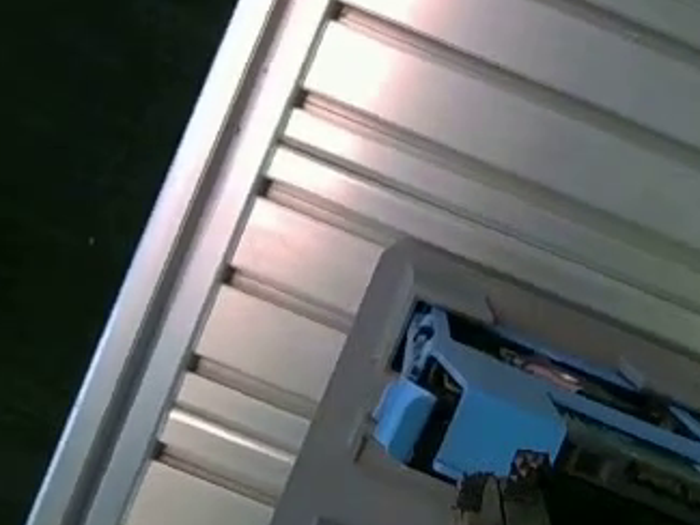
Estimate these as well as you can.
The real-world distance between the disk at pixel column 591, row 435 and the surface at column 360, row 242 is approximately 16.4 cm.
Comparing how far the surface at column 481, row 317 and the disk at pixel column 591, row 435 are from the camera, the nearer is the disk at pixel column 591, row 435.
The camera is separated from the surface at column 360, row 242 by 35.9 cm.
The surface at column 136, row 29 appears at a camera distance of 117.0 cm.
In this image, the depth of the surface at column 263, row 498 is roughly 37.4 cm.
The depth of the surface at column 440, row 302 is 31.6 cm.
The surface at column 554, row 461 appears at a camera distance of 20.3 cm.
The camera sees the surface at column 156, row 145 at a depth of 118.1 cm.
